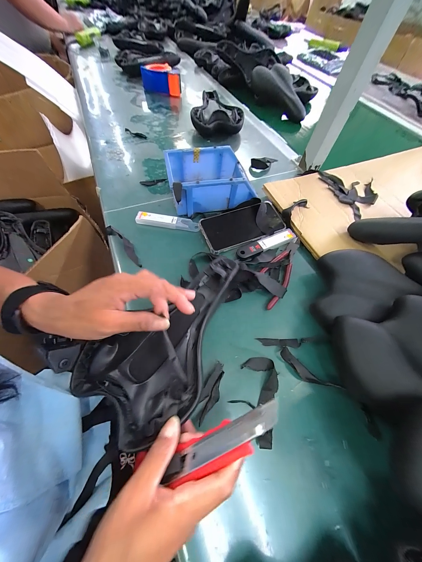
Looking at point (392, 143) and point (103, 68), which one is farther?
point (103, 68)

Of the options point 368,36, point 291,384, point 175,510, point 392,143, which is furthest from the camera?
point 392,143

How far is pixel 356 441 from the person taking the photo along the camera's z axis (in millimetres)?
245

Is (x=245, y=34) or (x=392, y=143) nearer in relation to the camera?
(x=392, y=143)

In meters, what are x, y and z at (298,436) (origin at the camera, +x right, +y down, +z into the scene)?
(0.108, 0.193, 0.242)

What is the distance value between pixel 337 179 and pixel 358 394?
458 millimetres

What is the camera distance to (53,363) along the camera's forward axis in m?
0.216

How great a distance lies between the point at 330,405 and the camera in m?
0.261

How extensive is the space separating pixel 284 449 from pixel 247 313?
17.4cm

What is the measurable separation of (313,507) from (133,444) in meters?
0.208

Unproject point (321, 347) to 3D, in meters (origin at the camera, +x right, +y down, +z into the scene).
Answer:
(0.168, 0.101, 0.296)

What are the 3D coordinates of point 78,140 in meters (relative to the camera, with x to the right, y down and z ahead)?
(-0.556, -0.590, 0.822)

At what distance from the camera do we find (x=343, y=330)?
0.262 metres

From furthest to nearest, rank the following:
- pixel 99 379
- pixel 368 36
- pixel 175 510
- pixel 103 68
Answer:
1. pixel 103 68
2. pixel 368 36
3. pixel 99 379
4. pixel 175 510

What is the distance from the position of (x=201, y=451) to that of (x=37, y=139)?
3.851 feet

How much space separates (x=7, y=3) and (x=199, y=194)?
1.495m

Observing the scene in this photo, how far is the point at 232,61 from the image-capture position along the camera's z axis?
2.369 feet

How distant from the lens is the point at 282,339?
0.299m

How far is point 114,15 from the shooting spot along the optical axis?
106.0cm

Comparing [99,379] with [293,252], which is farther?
[293,252]

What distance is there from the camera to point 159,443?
18.3cm

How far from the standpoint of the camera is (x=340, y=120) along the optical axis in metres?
0.412

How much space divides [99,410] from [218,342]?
288 mm
